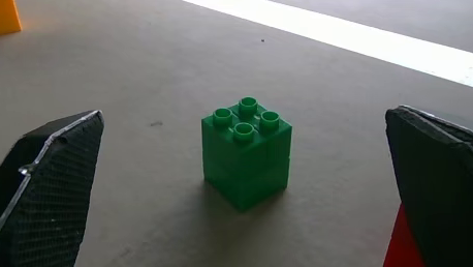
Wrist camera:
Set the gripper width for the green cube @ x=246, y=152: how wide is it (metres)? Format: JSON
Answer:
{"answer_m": 0.04}
